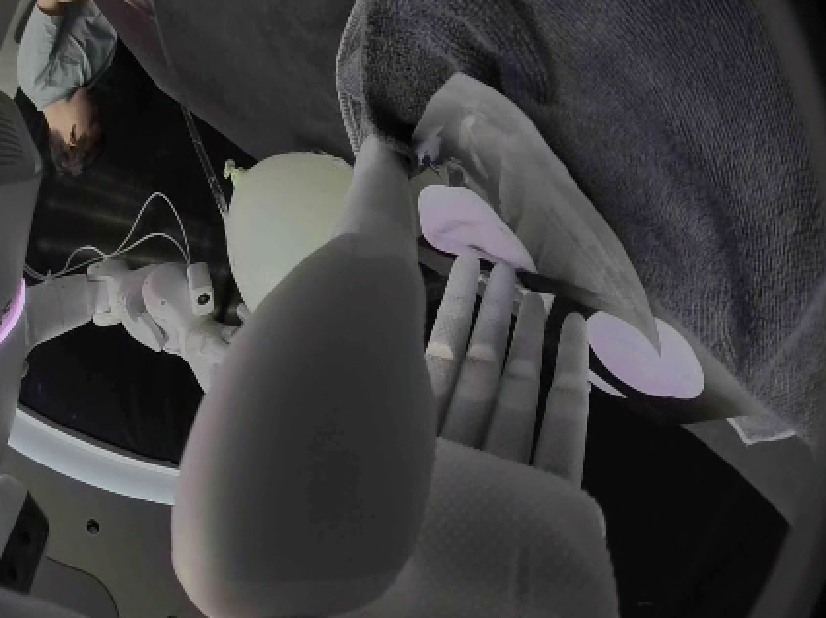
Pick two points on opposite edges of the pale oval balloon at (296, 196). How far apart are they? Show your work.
Real span ≈ 12.0 cm
Edge pixels: (229, 260), (335, 160)
Apparent span = √((335 − 229)² + (260 − 160)²) = 146 px
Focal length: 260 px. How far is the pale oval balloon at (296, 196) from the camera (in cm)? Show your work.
Depth = focal length × real span / apparent span = 260 × 12.0 / 146 = 21.4 cm
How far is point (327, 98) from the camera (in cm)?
15.6
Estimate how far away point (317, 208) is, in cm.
20.9
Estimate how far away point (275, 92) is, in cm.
18.6
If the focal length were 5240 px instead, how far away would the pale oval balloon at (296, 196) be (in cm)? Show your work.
Depth = focal length × real span / apparent span = 5240 × 12.0 / 146 = 430.7 cm
